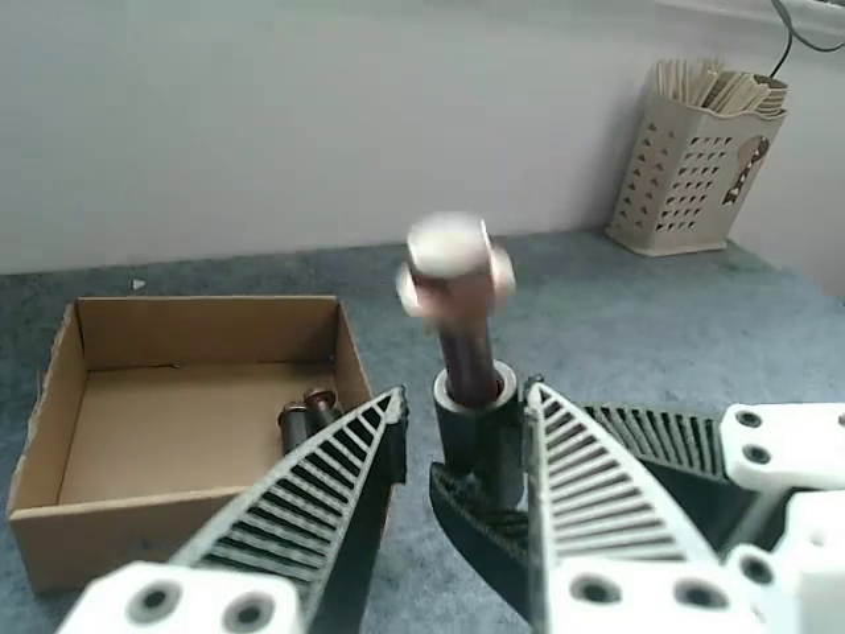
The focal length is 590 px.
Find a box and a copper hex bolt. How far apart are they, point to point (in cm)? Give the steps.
Box: at (165, 390), depth ~ 35.5 cm
Copper hex bolt: at (321, 399), depth ~ 34.8 cm
Offset across the image ~ 9.3 cm
Depth offset = 35.5 - 34.8 = 0.7 cm
Straight-line distance = sqrt(offset across the image**2 + depth offset**2) = sqrt(9.3**2 + 0.7**2) = 9.3 cm
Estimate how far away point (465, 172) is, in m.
0.579
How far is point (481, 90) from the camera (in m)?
0.539
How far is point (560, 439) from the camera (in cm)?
10.2
